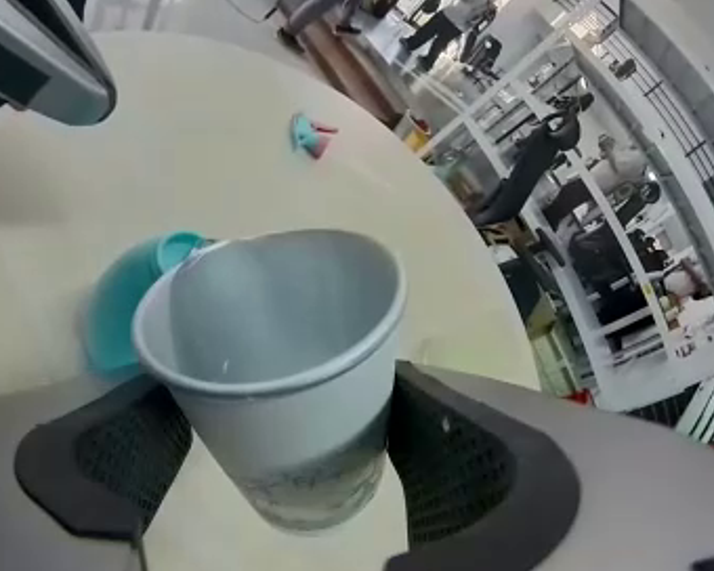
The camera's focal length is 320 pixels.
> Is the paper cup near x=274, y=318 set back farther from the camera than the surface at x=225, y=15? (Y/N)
N
